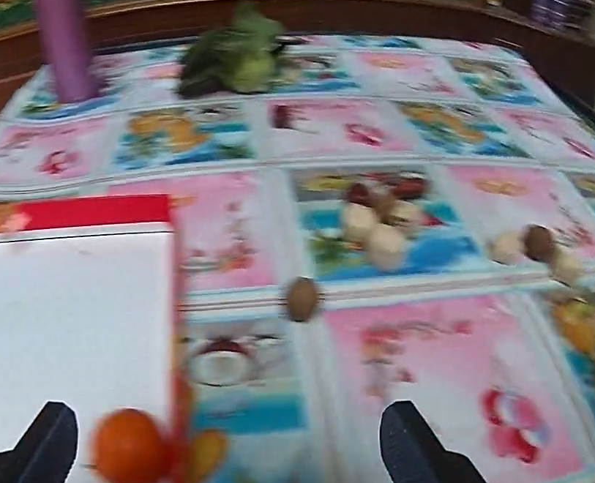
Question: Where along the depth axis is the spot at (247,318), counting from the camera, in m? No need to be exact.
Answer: 0.24 m, roughly.

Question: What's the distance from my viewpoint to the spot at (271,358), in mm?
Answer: I'd estimate 224 mm.

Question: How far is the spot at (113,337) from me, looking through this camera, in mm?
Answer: Depth: 220 mm.

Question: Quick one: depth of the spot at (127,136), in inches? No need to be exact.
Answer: Looks like 16 in.

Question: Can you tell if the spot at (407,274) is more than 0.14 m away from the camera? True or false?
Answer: True

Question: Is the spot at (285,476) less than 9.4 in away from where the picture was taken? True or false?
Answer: True

